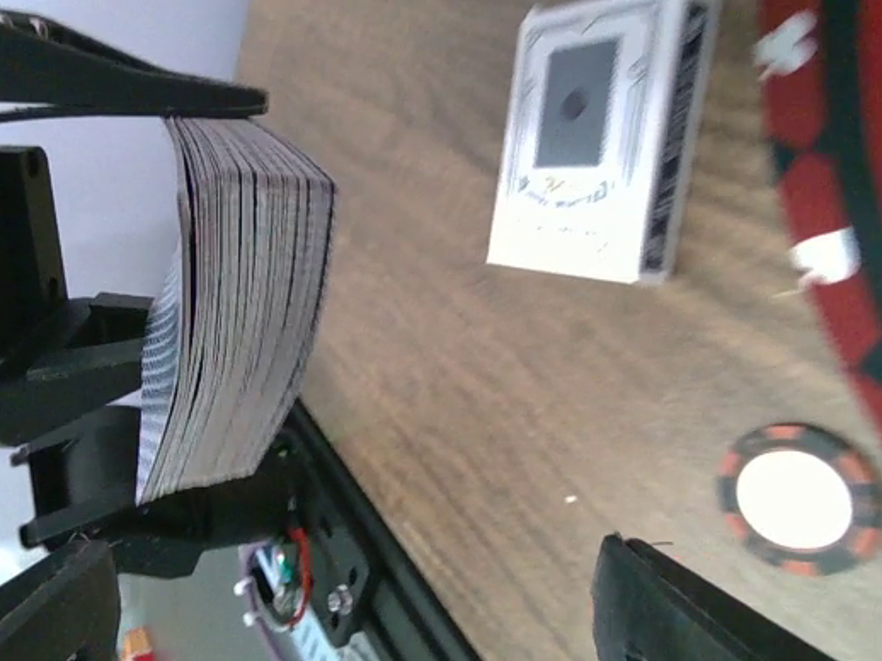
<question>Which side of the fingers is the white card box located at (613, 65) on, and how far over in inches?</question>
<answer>That's 3.2 inches to the right.</answer>
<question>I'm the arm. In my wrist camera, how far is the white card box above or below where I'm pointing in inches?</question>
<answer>Shift 2.4 inches up to line up.</answer>
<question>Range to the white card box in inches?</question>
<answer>It's roughly 8.2 inches from the lens.</answer>
